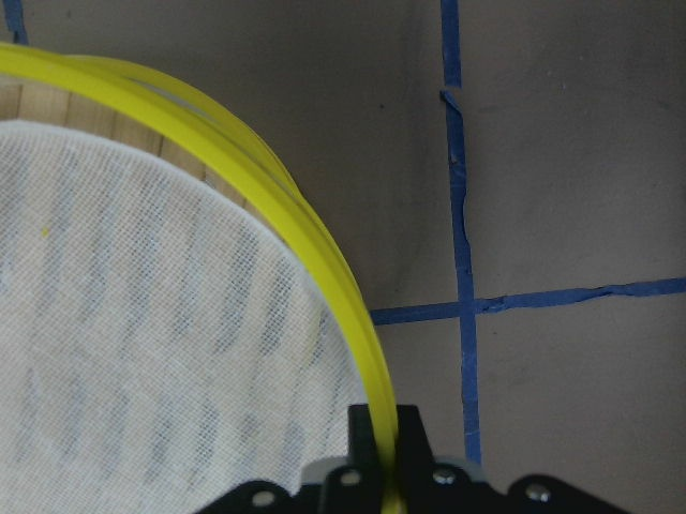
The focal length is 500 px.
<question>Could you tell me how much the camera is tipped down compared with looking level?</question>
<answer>81°</answer>
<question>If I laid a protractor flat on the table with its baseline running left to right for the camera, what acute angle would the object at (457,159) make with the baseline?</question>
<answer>84°</answer>
